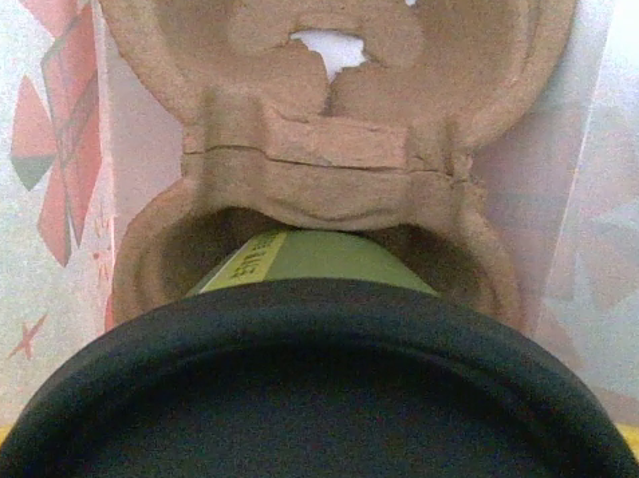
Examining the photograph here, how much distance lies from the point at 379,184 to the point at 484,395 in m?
0.07

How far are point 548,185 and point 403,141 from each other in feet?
0.22

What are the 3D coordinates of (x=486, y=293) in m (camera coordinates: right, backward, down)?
(0.043, -0.136, 0.014)

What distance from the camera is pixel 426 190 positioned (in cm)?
12.5

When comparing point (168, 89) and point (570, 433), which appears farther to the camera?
point (168, 89)

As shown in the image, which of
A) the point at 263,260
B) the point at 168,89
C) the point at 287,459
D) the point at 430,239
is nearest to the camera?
the point at 287,459

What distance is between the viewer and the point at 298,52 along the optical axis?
0.14 meters

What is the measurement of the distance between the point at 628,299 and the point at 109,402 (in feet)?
0.56

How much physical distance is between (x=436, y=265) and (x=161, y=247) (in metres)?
0.07

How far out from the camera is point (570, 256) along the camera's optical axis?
17.2 centimetres

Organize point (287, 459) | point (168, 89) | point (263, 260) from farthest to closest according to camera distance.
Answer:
1. point (168, 89)
2. point (263, 260)
3. point (287, 459)

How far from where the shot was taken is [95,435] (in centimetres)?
6.0

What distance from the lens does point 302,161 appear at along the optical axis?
11.9cm

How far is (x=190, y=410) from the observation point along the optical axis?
56mm

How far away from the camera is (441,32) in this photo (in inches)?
5.49

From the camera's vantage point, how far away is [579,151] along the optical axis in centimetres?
16.0

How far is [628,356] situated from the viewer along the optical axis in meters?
0.18

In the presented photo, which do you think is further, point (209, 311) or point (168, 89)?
point (168, 89)

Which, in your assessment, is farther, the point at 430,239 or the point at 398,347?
the point at 430,239

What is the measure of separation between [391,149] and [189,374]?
78 mm

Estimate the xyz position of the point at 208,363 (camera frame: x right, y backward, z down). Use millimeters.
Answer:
(-13, -60, 14)

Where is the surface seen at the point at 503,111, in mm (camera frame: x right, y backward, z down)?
(43, -124, -30)
